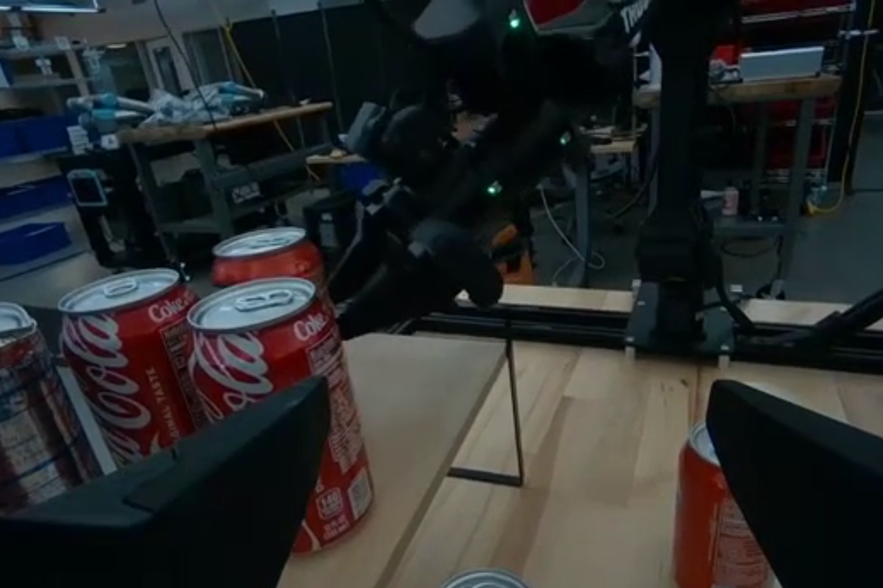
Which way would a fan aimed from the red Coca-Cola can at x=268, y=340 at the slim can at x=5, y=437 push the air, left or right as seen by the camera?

Left

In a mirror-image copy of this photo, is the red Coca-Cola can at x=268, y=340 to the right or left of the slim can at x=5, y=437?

Left

